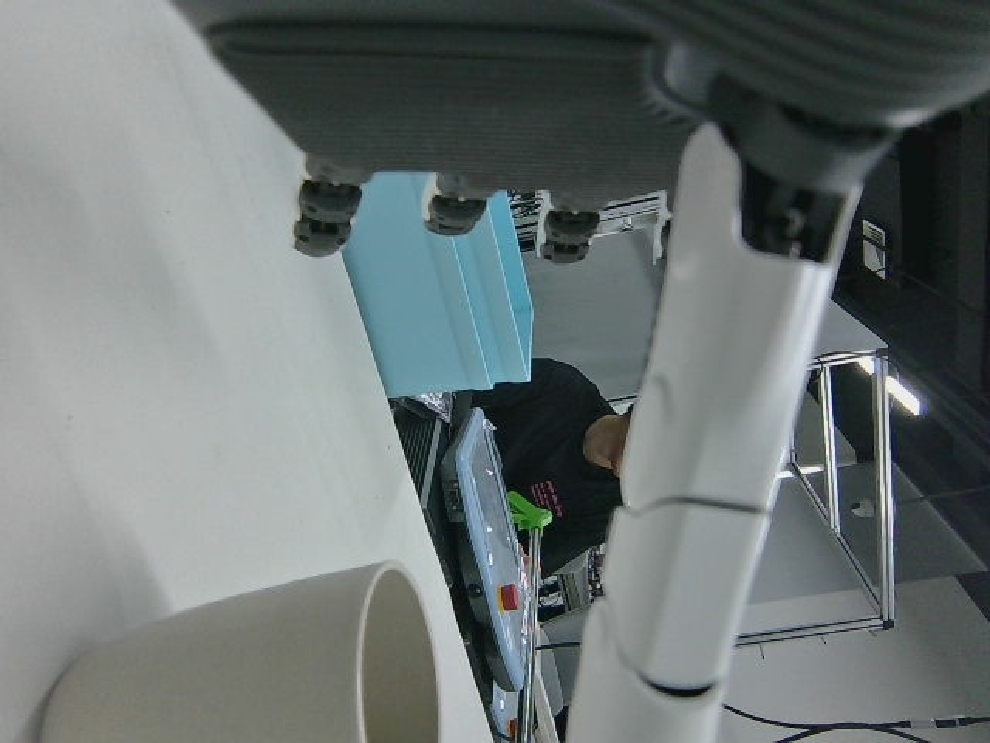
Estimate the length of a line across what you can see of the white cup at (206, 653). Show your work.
True size ≈ 11.4 cm
Edge pixels: (85, 653), (432, 653)
Size in the image = 432 - 85 = 347 px
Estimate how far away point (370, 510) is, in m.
0.517
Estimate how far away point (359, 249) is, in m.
0.565
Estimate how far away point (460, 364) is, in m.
0.599
